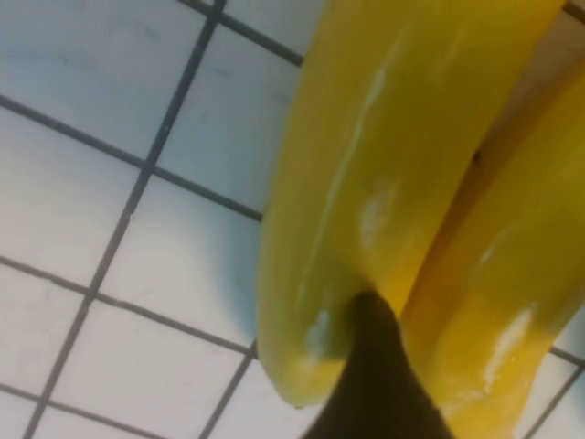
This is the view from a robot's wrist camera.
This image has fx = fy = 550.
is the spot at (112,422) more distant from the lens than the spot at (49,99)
yes
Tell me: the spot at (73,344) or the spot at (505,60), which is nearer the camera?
spot at (505,60)
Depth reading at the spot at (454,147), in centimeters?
10.2
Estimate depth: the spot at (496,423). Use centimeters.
13.5
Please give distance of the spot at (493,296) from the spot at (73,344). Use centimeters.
10.9
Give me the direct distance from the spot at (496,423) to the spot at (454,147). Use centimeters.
7.3
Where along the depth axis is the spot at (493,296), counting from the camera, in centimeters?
12.0
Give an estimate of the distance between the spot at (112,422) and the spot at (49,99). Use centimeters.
9.3
